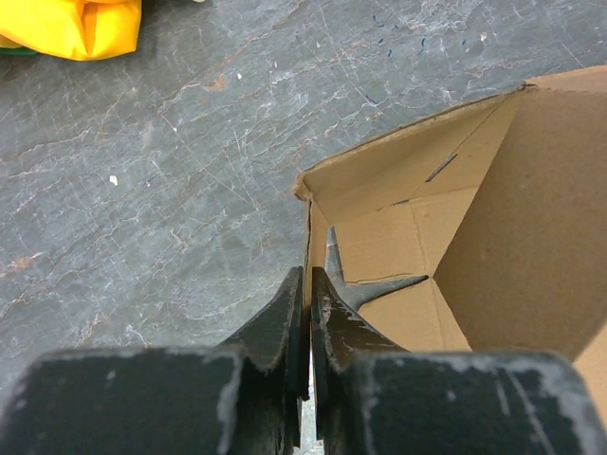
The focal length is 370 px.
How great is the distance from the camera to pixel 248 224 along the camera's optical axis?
0.301 metres

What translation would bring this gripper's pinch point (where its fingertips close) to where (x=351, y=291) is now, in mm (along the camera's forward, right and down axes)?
(131, 34, 30)

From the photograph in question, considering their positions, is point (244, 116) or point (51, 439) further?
point (244, 116)

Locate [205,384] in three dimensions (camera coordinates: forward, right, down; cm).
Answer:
(3.3, -0.9, 1.4)

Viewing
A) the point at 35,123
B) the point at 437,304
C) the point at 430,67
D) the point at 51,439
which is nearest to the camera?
the point at 51,439

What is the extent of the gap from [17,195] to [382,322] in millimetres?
347

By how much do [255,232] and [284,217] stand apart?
2.6 cm

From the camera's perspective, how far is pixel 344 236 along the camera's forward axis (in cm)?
28.2

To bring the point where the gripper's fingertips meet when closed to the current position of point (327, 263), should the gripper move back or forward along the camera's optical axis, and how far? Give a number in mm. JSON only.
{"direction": "forward", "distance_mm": 136}

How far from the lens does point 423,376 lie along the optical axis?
0.033 m

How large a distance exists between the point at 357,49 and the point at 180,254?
22.5cm

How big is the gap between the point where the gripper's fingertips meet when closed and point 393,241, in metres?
0.142

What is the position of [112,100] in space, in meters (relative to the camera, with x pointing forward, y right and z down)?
(0.337, -0.181, -0.117)

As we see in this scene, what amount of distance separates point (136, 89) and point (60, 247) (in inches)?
6.21

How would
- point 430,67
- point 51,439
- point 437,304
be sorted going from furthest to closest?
1. point 430,67
2. point 437,304
3. point 51,439

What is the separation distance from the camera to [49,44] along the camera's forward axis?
26.9 centimetres

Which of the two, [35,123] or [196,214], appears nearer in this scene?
[196,214]

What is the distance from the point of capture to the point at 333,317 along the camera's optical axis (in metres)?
0.094

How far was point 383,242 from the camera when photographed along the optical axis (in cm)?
27.6

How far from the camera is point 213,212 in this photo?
30.7 cm

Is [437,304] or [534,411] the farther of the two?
[437,304]

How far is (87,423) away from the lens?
0.101ft

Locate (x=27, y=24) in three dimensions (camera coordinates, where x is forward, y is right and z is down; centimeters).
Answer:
(26.3, -20.2, -14.5)

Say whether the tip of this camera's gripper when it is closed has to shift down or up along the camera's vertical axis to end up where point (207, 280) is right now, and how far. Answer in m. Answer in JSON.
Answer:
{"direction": "down", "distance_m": 0.024}

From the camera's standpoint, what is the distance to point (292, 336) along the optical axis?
85mm

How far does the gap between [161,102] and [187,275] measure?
15.6cm
